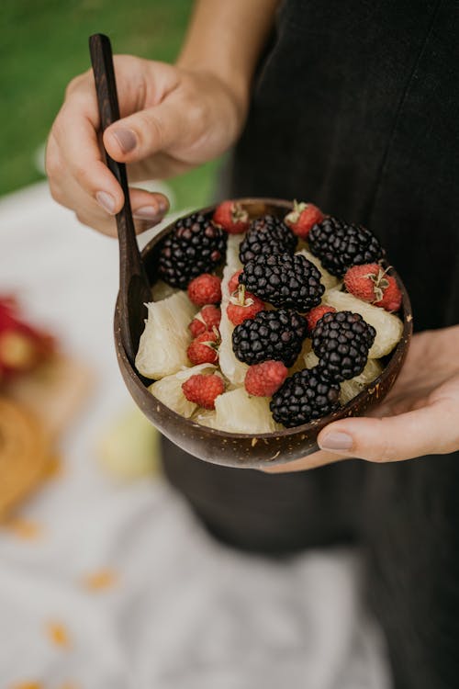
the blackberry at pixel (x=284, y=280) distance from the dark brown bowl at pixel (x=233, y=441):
2.8 inches
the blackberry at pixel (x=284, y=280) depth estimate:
16.1 inches
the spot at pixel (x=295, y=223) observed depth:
18.0 inches
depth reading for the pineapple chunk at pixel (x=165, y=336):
16.8 inches
